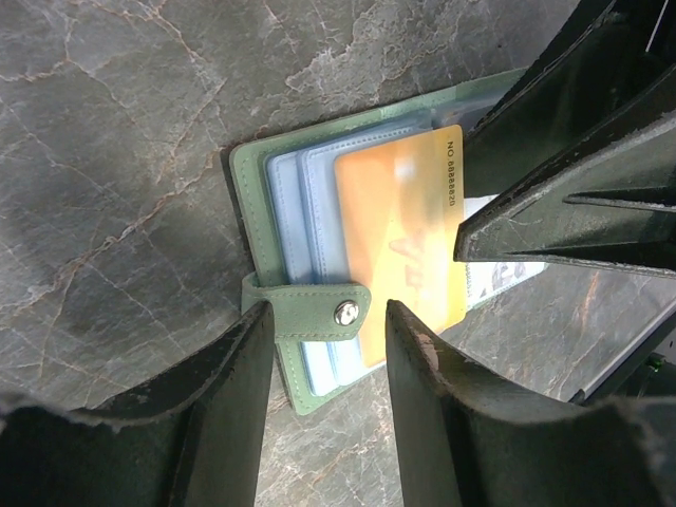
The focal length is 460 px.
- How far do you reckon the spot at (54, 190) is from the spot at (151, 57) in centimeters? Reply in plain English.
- That's roughly 4.3 cm.
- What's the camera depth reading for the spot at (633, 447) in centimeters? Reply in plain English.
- The camera is 3.2 cm from the spot at (633, 447).
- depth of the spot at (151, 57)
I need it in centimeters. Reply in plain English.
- That's 12.0 cm.
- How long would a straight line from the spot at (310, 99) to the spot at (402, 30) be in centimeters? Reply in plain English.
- 4.7 cm or so.
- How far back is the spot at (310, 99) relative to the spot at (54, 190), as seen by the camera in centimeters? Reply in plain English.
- It's 3.6 cm deeper.
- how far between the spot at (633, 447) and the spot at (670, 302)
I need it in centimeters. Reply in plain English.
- roughly 45.8 cm
